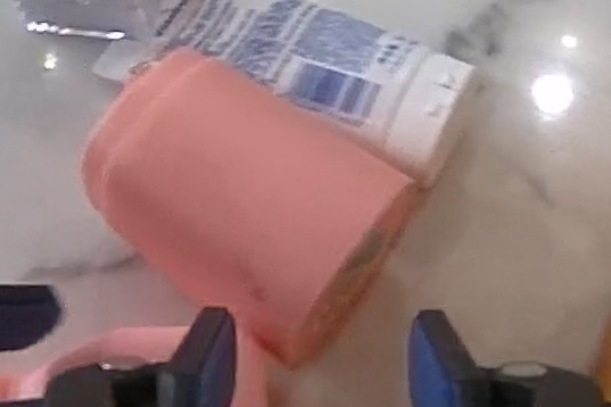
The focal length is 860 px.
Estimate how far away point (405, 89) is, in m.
0.244
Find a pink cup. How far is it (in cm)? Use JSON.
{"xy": [233, 190], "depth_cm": 19.8}
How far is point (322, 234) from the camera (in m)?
0.192
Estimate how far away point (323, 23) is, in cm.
26.3
